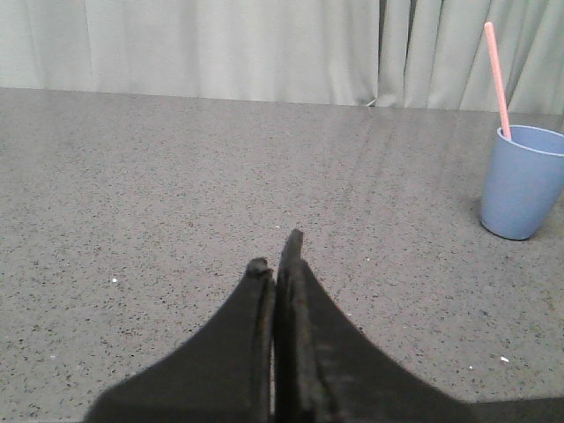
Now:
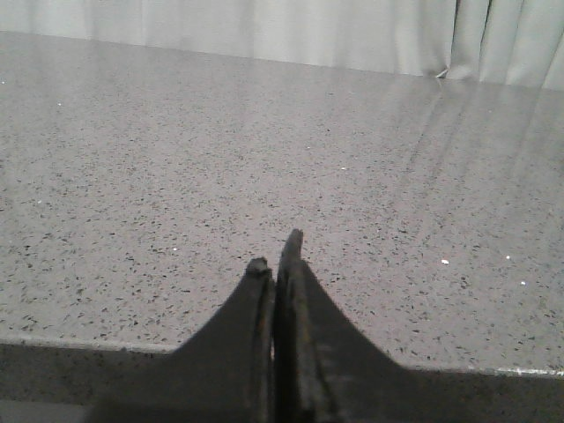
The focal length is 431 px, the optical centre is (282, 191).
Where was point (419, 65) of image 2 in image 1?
[351, 96]
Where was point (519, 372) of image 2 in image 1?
hidden
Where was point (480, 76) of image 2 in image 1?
[405, 102]
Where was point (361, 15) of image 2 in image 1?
[296, 55]
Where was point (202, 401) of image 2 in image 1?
on the gripper
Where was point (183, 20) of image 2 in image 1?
[132, 67]
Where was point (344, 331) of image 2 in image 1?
on the gripper
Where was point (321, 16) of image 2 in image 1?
[260, 57]
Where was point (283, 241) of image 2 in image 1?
hidden
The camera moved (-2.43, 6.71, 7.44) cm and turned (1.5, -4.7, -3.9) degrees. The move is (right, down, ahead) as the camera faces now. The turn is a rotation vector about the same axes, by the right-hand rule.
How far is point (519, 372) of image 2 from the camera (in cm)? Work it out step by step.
Match in image 1: hidden, so can't triangulate
Depth by eye ≈ 19.4 cm
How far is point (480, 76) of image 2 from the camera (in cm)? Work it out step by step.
Match in image 1: (405, 102)
Lens distortion: small
With the camera's turn undone = (405, 102) rotated by (-1.5, 4.7, 3.9) degrees = (449, 121)
Parallax in y = 121 - 76 = 45 px
Pixels from centre = 121 - 191 = -70 px
Depth = (focal length · move down - pixels from centre · move ahead) / parallax = (431 · 6.71 - (-70) · 7.44) / 45 = (2892.01 - (-520.8)) / 45 = 3412.81 / 45 = 75.8 cm
